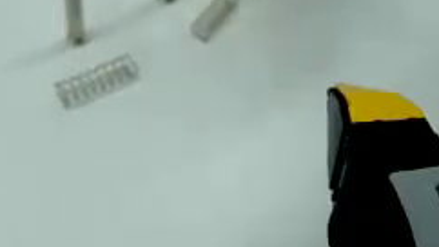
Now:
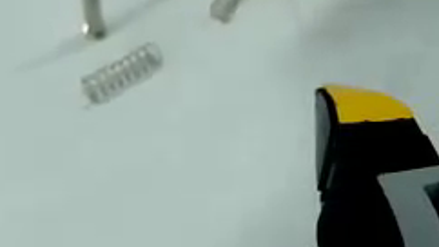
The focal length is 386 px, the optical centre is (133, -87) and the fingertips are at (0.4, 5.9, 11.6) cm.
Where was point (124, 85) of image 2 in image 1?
[97, 93]
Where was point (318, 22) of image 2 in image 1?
[299, 48]
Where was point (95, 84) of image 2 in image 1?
[68, 90]
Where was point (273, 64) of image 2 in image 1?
[251, 85]
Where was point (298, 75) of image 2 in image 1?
[277, 98]
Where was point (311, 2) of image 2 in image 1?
[293, 28]
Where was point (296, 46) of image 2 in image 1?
[276, 69]
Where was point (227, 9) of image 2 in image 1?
[208, 29]
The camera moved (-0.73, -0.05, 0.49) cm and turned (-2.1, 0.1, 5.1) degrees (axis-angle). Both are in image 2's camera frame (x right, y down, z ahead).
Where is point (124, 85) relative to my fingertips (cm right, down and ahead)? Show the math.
Match in image 1: (97, 93)
Lens distortion: too large to triangulate
Estimated depth ≈ 22.3 cm
Right of the camera ≈ -0.5 cm
Down from the camera ≈ 10.7 cm
From the fingertips = (right, down, depth) - fingertips = (-0.5, 10.7, 22.3) - (0.4, 5.9, 11.6) = (-0.9, 4.8, 10.7) cm
If I closed now, would that point be between the fingertips? no
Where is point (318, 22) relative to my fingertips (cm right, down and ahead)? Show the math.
Match in image 1: (299, 48)
Lens distortion: too large to triangulate
Estimated depth ≈ 25.5 cm
Right of the camera ≈ 13.8 cm
Down from the camera ≈ 8.1 cm
From the fingertips = (right, down, depth) - fingertips = (13.8, 8.1, 25.5) - (0.4, 5.9, 11.6) = (13.4, 2.2, 13.9) cm
If I closed now, would that point be between the fingertips? no
